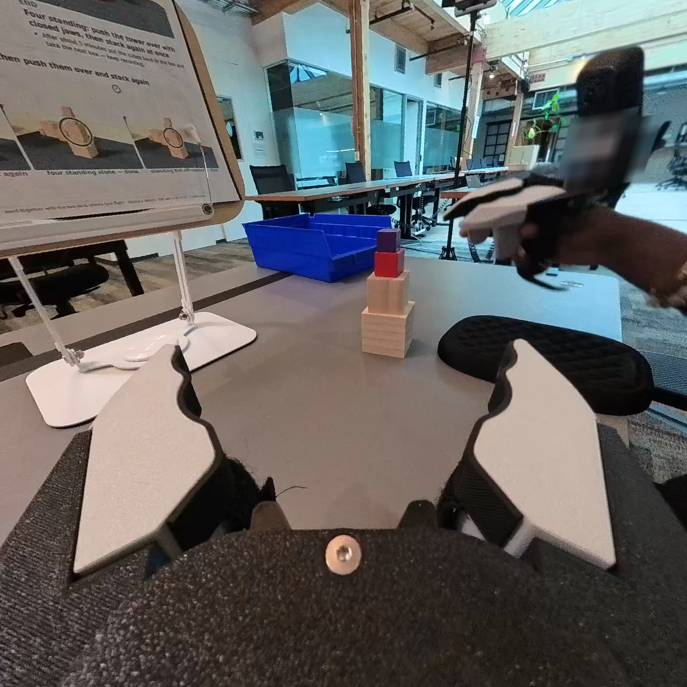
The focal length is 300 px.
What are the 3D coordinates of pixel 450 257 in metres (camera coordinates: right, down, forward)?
(0.769, -0.624, 2.142)

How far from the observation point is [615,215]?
11.33 inches

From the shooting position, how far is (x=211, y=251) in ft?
14.651

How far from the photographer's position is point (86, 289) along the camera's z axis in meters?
1.810

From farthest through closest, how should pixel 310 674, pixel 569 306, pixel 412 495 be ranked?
pixel 569 306, pixel 412 495, pixel 310 674

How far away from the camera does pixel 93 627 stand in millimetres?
45

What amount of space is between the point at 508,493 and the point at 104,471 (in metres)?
0.089

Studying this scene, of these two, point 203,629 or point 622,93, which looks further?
point 622,93

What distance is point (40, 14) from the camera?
251 mm

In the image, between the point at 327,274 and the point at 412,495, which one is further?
the point at 327,274

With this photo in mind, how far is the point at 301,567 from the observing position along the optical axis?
48mm

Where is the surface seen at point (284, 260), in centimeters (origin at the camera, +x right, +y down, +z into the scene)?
(-13.0, -18.9, 66.9)

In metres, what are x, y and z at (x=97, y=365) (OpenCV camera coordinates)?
(-0.289, 0.024, 0.352)

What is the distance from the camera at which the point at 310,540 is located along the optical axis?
0.051m

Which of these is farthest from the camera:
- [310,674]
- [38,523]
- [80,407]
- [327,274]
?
[327,274]

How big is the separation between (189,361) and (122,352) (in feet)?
0.309

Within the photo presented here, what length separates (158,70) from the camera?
316 millimetres

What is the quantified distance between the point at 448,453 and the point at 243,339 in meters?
0.290

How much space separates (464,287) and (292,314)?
30.9 cm

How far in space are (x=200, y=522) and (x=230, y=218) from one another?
0.394m

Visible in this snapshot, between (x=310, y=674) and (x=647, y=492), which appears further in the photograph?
(x=647, y=492)

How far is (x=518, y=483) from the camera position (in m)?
0.063
